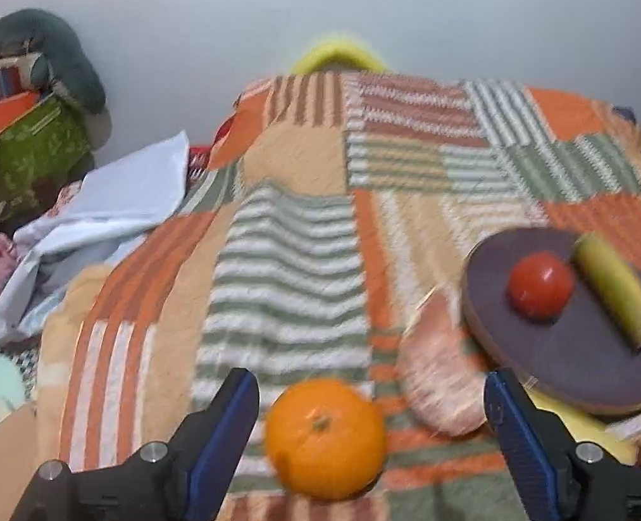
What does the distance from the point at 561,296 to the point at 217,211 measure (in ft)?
1.09

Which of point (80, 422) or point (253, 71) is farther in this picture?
point (253, 71)

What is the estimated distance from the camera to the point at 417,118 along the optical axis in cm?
50.0

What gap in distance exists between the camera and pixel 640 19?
35.20 inches

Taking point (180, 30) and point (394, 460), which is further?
point (180, 30)

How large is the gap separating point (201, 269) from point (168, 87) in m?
1.23

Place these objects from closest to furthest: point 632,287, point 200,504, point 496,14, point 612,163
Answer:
point 200,504 < point 632,287 < point 612,163 < point 496,14

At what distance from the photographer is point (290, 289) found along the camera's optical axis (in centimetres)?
28.8

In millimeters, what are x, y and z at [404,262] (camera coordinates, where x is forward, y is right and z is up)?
(321, 70, -1)

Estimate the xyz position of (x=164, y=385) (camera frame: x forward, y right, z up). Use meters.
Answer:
(0.228, -0.103, -0.078)

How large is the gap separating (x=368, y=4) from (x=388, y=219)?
1.03 m

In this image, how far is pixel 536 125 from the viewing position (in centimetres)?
48.8

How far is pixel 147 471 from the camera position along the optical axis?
0.07 metres

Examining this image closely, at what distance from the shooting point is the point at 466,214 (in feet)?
1.26

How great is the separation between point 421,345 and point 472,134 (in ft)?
1.26

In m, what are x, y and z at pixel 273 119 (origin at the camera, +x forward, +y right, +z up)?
(0.495, -0.067, 0.187)

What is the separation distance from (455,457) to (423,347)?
0.234 ft

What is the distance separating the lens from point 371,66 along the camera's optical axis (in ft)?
3.85

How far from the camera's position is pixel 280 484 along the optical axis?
19.1 centimetres

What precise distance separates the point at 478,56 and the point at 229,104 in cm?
89.0

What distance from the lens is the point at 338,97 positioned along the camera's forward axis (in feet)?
1.63

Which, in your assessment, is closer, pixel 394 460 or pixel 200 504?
pixel 200 504

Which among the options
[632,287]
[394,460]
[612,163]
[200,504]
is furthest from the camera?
[612,163]
